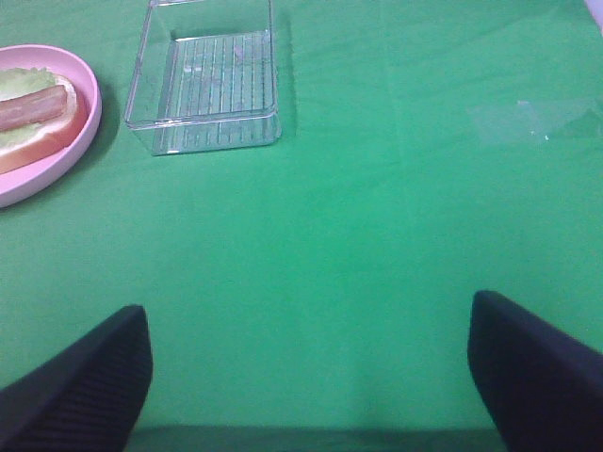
Left or right: where is the bacon relative to the jaws? Reply in plain English. -> Should be left.
From the wrist camera, does the bread slice show up left or right of the gripper? Reply in plain English. -> From what I can see, left.
Tell me how much farther the gripper must advance to line up with the bread slice. (Unit: cm) Reply in plain English. -> That'd be 33.8cm.
The bacon: how far in front of the fingers, along the direction the hand points, in cm? Reply in plain English. -> 35.5cm from the fingertips.
Please report the left/right offset of the plate at column 32, row 178 from the gripper. (Unit: cm) Reply in plain English. -> About 22.1cm left.
Along the approach direction, how far must the gripper still advance to reach the plate at column 32, row 178, in cm? Reply in plain English. -> 28.7cm.
